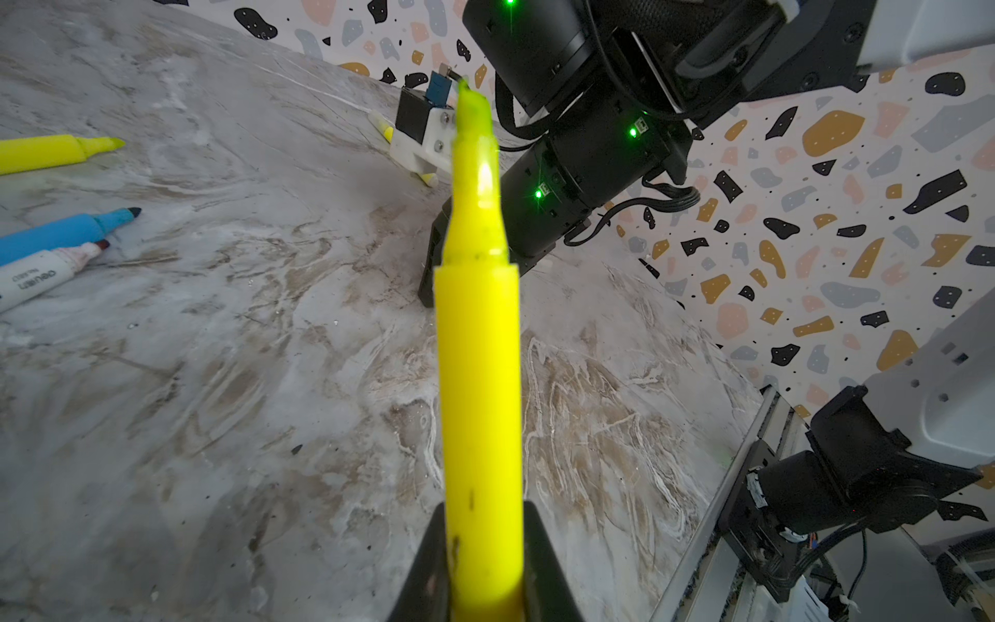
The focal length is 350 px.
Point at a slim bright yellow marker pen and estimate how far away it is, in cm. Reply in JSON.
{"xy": [495, 467], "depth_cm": 5.8}
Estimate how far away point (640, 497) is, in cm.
29.8
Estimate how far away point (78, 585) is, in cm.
12.9
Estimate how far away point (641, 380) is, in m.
0.41
